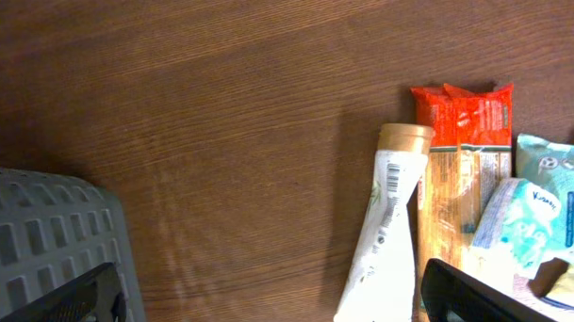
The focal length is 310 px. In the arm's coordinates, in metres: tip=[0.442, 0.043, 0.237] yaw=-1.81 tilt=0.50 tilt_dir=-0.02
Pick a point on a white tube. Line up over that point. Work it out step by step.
White tube: pixel (376, 302)
Where the gripper would land: (298, 207)
Error right in the image ≈ 0.080 m
Error up in the image ≈ -0.091 m
Image right, in the arm's axes = (cos(yaw), sin(yaw)) = (cos(-1.81), sin(-1.81)) = (-0.237, -0.972)
Image up, in the arm's axes = (-sin(yaw), cos(yaw)) = (0.972, -0.237)
Move = error right × image right + error up × image up = 0.080 × (-0.237, -0.972) + (-0.091) × (0.972, -0.237) = (-0.107, -0.056) m
Goal = tip + move = (0.442, 0.043) + (-0.107, -0.056) = (0.335, -0.013) m
Length of the move = √((-0.107)² + (-0.056)²) = 0.121 m
Lined up to begin with (within 0.02 m)? 0.121 ≥ 0.02, so no
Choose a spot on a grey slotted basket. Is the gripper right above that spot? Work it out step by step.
Grey slotted basket: pixel (49, 232)
Where the gripper would land: (298, 207)
Error right in the image ≈ -0.182 m
Error up in the image ≈ -0.012 m
Image right, in the arm's axes = (cos(yaw), sin(yaw)) = (cos(-1.81), sin(-1.81)) = (-0.237, -0.972)
Image up, in the arm's axes = (-sin(yaw), cos(yaw)) = (0.972, -0.237)
Move = error right × image right + error up × image up = -0.182 × (-0.237, -0.972) + (-0.012) × (0.972, -0.237) = (0.031, 0.180) m
Goal = tip + move = (0.442, 0.043) + (0.031, 0.180) = (0.473, 0.223) m
Length of the move = √(0.031² + 0.180²) = 0.183 m
Lined up (within 0.02 m)? 0.183 ≥ 0.02, so no
